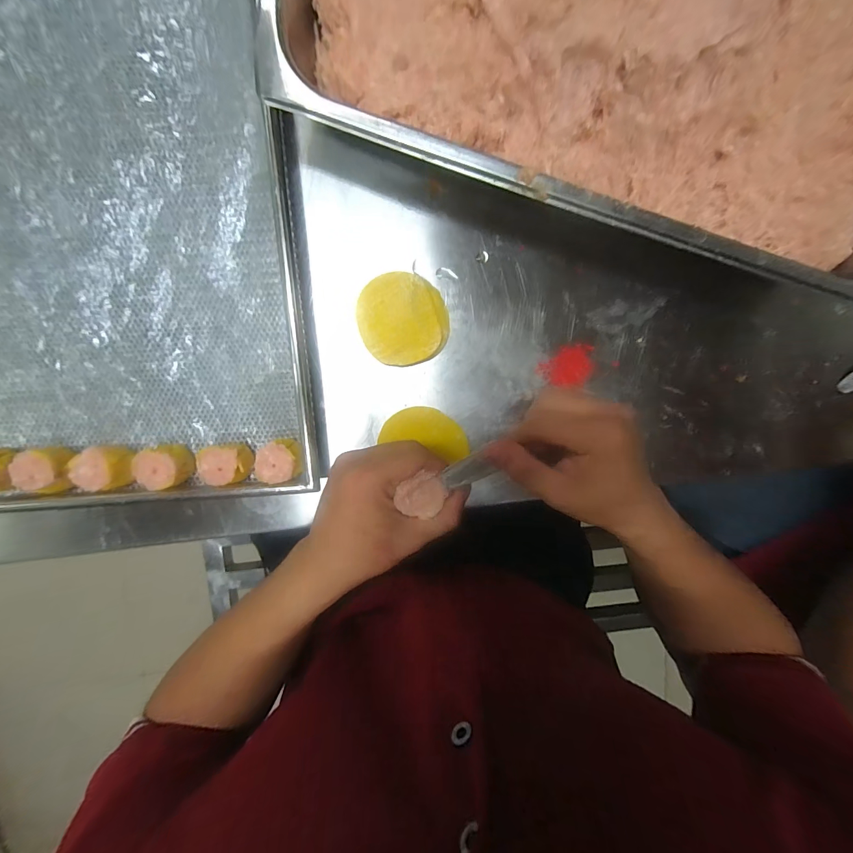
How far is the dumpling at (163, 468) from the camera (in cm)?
32.6
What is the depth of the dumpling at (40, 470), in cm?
32.3
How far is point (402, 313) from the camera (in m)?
0.33
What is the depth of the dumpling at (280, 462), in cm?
32.8
